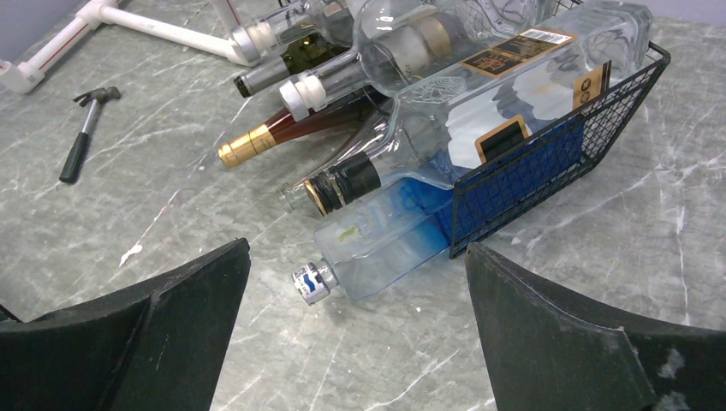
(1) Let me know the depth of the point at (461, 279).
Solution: I'd say 37.3 centimetres.
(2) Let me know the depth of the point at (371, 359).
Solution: I'd say 35.2 centimetres.
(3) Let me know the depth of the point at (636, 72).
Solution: I'd say 27.7 centimetres.
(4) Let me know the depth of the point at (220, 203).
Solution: I'd say 46.0 centimetres.
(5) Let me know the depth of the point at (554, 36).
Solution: I'd say 27.1 centimetres.
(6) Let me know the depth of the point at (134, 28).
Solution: I'd say 64.0 centimetres.
